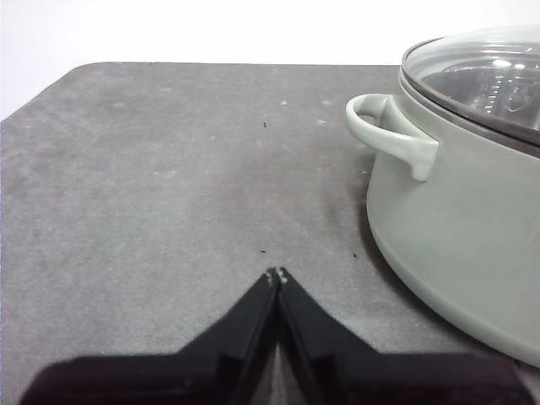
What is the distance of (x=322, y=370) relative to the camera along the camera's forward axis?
0.063 meters

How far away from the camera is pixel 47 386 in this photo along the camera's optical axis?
0.052m

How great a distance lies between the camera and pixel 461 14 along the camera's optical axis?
2.333 feet

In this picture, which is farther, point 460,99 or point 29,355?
point 460,99

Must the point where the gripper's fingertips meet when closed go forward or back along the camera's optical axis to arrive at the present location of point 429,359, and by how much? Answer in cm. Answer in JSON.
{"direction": "back", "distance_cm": 7.7}

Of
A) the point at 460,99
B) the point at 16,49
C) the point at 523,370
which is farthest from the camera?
the point at 16,49

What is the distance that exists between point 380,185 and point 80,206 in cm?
26.6

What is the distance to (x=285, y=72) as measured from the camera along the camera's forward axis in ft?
2.261

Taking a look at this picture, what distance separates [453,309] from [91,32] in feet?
2.445

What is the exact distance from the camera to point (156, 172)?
15.84 inches

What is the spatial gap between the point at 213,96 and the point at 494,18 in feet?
1.807

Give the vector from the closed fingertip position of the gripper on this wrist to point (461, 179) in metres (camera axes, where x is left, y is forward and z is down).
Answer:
(-0.094, 0.062, -0.039)

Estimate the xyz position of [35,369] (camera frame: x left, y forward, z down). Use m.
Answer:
(0.140, 0.223, 0.097)

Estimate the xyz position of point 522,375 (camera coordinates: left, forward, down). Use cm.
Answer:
(-14.3, 22.2, 10.0)

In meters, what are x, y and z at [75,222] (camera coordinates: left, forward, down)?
(0.174, 0.334, 0.017)

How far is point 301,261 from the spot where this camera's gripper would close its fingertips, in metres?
0.167

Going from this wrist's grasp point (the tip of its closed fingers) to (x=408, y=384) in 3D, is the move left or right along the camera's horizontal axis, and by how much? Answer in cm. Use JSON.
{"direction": "right", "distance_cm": 1.8}

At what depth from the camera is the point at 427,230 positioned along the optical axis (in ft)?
0.730

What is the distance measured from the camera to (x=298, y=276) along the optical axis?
0.938 ft

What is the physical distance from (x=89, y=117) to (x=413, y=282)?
0.464 m

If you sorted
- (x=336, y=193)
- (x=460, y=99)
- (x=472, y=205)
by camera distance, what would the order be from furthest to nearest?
(x=336, y=193), (x=460, y=99), (x=472, y=205)

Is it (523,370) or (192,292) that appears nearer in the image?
(523,370)

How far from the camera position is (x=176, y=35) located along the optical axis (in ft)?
2.329

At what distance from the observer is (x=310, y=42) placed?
0.728 metres

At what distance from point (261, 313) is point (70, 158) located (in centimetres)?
40.7

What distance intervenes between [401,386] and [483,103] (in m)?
0.337

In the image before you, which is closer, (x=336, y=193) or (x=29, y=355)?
(x=29, y=355)
